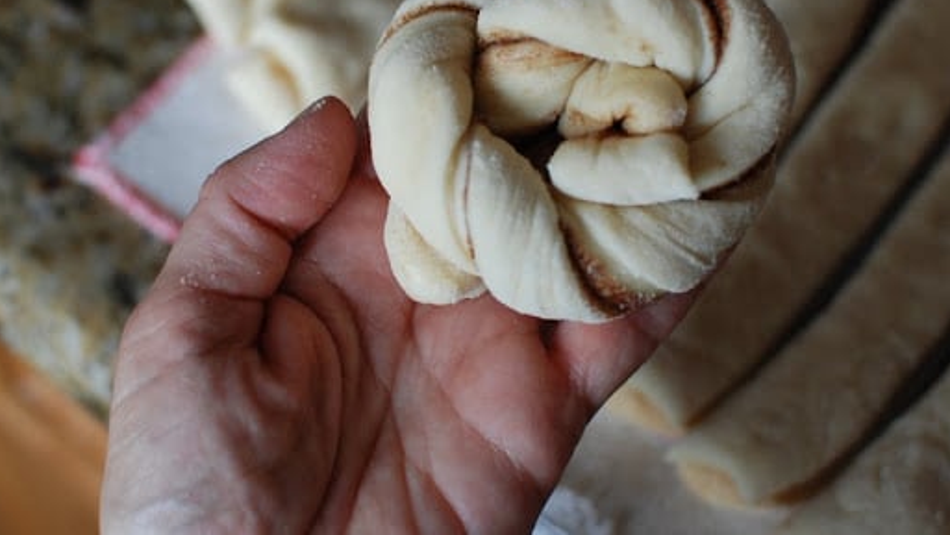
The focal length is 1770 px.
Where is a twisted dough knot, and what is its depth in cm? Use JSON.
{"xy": [576, 132], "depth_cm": 33.9}
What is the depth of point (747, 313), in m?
0.406
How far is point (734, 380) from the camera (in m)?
0.401
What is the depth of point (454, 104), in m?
0.330
